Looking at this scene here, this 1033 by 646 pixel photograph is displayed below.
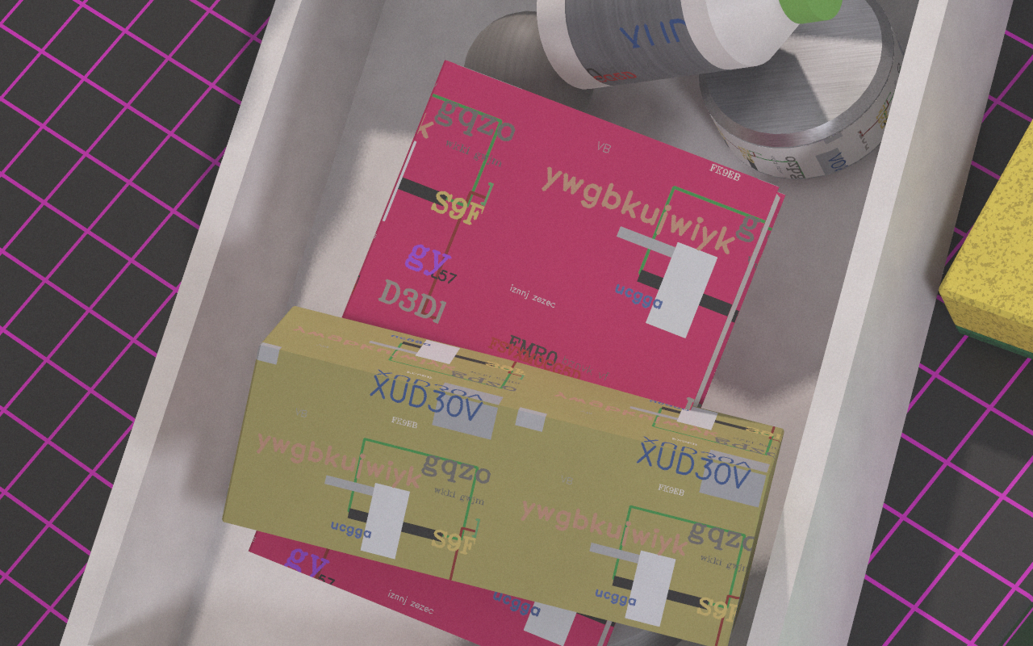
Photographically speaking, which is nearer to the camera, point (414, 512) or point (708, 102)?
point (414, 512)

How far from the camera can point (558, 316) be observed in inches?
71.72

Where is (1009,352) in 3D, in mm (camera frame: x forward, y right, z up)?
(1868, 202, -12)

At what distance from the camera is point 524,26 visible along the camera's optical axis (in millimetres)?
1951

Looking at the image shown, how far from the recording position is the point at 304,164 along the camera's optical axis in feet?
6.530

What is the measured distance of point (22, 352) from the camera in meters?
2.023

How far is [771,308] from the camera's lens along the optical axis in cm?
191.0

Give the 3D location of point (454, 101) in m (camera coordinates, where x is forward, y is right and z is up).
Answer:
(1.838, -0.025, 0.089)

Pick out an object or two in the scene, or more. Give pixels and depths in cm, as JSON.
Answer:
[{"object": "box", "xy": [502, 476], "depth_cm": 176.1}]

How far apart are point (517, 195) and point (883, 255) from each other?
148mm

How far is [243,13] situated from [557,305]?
1.048ft

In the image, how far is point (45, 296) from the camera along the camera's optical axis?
203.4 cm

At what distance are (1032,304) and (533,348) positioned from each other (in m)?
0.201

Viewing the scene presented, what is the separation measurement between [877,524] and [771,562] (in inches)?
3.65

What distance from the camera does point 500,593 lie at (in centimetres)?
181.4

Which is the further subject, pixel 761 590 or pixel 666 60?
pixel 666 60

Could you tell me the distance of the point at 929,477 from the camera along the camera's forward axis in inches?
72.90
